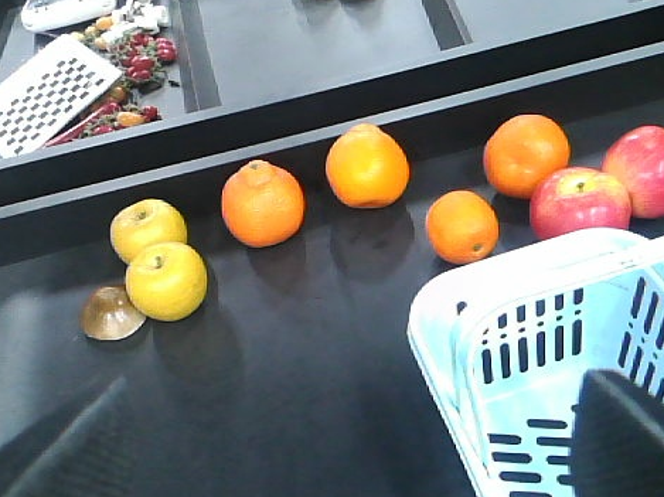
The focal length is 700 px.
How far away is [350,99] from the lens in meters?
0.902

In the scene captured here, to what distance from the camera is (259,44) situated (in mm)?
1146

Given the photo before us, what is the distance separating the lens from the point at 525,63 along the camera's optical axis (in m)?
0.911

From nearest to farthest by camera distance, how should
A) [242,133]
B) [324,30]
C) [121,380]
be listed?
[121,380] → [242,133] → [324,30]

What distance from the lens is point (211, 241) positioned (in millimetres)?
824

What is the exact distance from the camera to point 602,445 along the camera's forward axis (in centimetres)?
9.9

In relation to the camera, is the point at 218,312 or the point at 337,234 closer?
the point at 218,312

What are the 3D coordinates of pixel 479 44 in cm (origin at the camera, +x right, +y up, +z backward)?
(19.1, 26.5, -90.6)

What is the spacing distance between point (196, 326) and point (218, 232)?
5.60 inches

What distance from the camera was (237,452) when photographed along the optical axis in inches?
24.26

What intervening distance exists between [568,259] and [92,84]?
0.799 meters

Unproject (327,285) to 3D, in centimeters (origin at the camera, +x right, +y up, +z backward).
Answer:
(-0.4, -3.9, -74.1)

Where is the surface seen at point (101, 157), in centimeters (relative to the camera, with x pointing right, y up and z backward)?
(-29.0, 11.4, -89.7)

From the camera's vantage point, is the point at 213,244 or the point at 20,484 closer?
the point at 20,484

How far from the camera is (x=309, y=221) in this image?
0.820m

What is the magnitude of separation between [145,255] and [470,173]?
0.384 meters

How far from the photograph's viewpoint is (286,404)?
64.2 cm

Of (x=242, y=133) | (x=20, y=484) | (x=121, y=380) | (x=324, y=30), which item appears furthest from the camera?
(x=324, y=30)

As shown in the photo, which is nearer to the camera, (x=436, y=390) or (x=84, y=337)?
(x=436, y=390)

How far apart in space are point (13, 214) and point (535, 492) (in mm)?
629

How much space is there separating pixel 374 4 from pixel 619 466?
1171 millimetres

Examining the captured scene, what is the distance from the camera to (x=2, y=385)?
0.722m

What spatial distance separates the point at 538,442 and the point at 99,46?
95.5 cm
